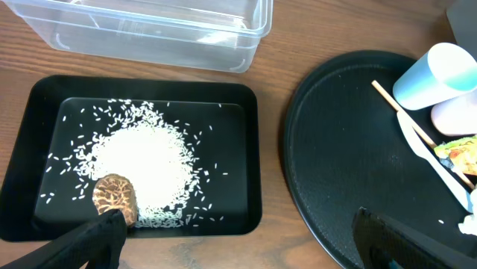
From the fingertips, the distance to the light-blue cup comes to 41.7 cm.
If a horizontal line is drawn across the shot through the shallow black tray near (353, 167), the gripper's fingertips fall below it.
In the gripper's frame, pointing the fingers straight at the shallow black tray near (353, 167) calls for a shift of 16.1 cm right and 12.0 cm down.
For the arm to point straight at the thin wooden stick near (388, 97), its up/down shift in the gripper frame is 4.4 cm down.
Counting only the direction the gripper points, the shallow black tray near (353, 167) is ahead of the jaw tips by 21.8 cm.
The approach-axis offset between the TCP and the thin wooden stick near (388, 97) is 30.2 cm.
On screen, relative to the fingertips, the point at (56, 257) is lower.
